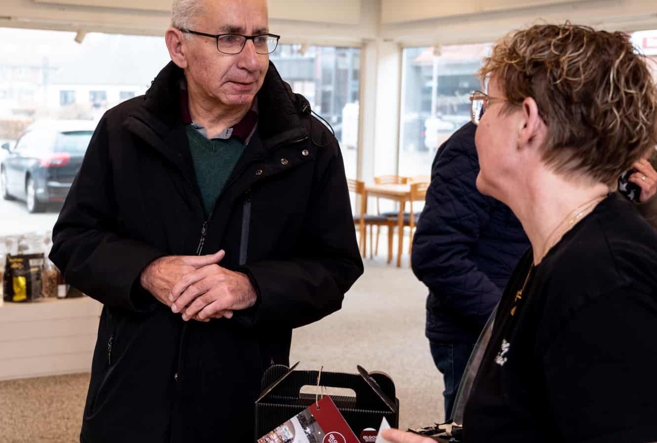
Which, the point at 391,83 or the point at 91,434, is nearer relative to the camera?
the point at 91,434

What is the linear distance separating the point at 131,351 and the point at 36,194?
377 inches

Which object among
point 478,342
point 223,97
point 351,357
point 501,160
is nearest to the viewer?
point 501,160

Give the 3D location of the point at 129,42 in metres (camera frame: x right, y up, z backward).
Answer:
(-2.41, 2.17, -11.42)

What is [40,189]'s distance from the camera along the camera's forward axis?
1103 cm

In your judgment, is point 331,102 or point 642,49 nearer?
point 642,49

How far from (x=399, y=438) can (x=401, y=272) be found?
8326 millimetres

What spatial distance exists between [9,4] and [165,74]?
8921 mm

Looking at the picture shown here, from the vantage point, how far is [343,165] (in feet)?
6.79

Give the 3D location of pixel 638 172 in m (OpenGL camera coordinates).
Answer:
(0.77, 0.12, -2.29)

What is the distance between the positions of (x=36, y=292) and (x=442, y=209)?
375cm

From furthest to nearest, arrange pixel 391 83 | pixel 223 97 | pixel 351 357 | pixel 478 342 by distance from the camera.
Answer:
pixel 391 83
pixel 351 357
pixel 223 97
pixel 478 342

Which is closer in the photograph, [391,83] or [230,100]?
[230,100]

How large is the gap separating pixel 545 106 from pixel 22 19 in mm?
10151

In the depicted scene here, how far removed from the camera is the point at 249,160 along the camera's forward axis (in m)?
1.93

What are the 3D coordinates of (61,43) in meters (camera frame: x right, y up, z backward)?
(-3.14, 2.09, -11.07)

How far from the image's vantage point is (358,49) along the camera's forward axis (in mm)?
12629

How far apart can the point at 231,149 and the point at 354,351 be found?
437cm

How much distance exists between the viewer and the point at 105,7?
1062cm

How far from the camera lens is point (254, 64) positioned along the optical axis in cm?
195

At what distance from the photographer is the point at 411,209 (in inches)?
381

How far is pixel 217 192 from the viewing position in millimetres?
2009

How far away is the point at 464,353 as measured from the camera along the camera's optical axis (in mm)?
2637
